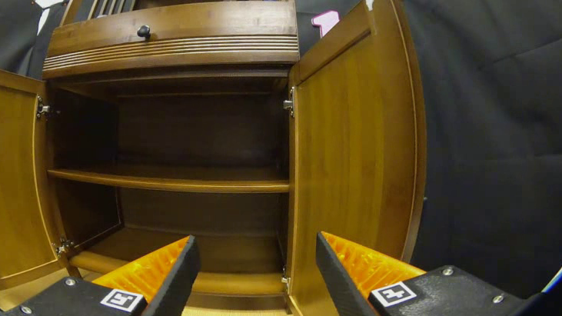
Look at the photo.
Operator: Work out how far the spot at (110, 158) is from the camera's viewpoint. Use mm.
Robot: 685
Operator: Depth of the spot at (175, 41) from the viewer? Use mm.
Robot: 371
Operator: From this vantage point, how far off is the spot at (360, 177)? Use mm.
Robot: 220
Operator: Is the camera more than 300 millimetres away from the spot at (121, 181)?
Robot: Yep
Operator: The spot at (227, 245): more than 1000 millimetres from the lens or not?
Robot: Nope
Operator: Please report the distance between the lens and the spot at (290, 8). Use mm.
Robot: 400
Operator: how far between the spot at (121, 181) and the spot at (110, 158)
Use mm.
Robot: 386
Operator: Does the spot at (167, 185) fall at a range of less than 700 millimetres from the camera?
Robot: Yep
